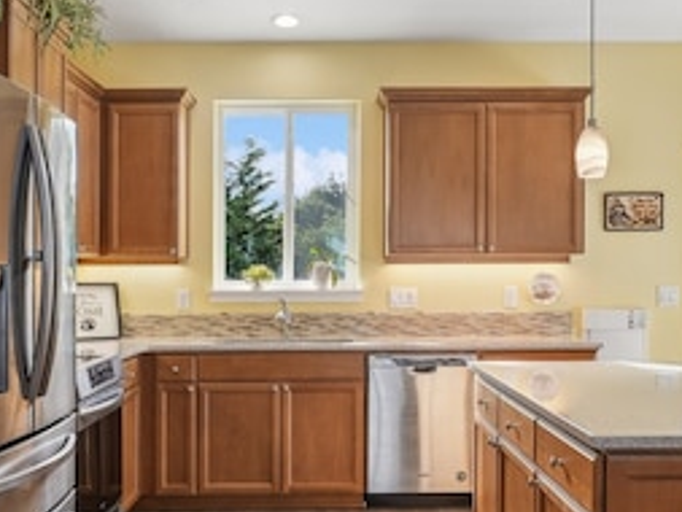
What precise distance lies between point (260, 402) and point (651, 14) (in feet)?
10.4

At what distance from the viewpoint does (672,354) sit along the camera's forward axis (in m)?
5.11

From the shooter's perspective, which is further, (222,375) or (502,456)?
(222,375)

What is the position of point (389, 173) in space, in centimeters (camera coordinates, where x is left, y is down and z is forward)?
(-29, -48, 486)

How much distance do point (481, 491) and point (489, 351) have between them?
1.34 metres

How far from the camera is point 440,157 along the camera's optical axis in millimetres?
4853

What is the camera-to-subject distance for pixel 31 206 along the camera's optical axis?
204cm

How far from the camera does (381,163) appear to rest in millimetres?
5167

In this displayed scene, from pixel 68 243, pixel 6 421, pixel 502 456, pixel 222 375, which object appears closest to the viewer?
pixel 6 421

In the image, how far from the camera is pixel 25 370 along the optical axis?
1.99 meters

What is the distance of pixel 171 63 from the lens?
521 centimetres

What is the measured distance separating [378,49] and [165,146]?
1.49 meters

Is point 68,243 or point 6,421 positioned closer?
point 6,421

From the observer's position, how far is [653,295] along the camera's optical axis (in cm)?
512

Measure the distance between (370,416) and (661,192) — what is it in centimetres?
239

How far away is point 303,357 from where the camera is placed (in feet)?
14.6

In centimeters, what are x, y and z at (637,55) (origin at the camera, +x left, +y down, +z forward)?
(-189, -127, 517)

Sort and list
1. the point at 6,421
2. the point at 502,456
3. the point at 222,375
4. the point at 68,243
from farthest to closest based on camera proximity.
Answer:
the point at 222,375 → the point at 502,456 → the point at 68,243 → the point at 6,421

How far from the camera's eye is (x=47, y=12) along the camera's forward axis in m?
3.28

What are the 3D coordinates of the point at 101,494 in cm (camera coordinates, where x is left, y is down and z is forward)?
(102, 102, 339)

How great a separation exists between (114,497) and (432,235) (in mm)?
2353

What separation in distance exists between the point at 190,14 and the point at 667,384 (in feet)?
11.1

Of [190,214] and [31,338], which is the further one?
[190,214]
